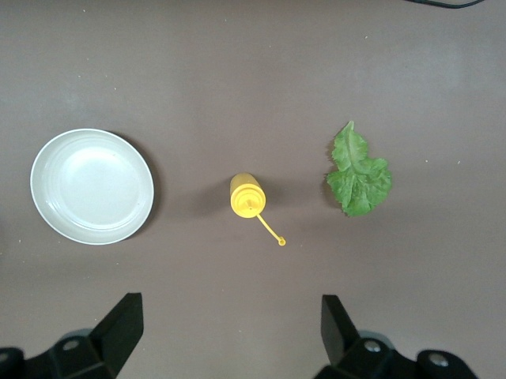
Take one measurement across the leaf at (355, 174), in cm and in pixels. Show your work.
Physical size ≈ 13.6 cm
Edge pixels: (333, 149), (380, 203)
Size in pixels = sqrt((380 - 333)^2 + (203 - 149)^2) = 72 px
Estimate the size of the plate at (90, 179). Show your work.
Physical size ≈ 20.0 cm
Edge pixels: (48, 142), (136, 231)
Size in pixels = sqrt((136 - 48)^2 + (231 - 142)^2) = 125 px
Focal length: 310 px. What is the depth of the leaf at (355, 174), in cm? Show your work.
Depth = focal length * physical size / size in pixels = 310 * 13.6 / 72 = 58.6 cm
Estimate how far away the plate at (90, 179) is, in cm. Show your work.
Depth = focal length * physical size / size in pixels = 310 * 20.0 / 125 = 49.6 cm
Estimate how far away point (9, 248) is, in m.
0.54
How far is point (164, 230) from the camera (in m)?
0.56
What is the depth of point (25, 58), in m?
0.48
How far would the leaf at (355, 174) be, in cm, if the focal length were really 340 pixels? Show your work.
Depth = focal length * physical size / size in pixels = 340 * 13.6 / 72 = 64.2 cm
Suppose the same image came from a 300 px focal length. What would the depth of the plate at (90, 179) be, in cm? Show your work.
Depth = focal length * physical size / size in pixels = 300 * 20.0 / 125 = 48.0 cm
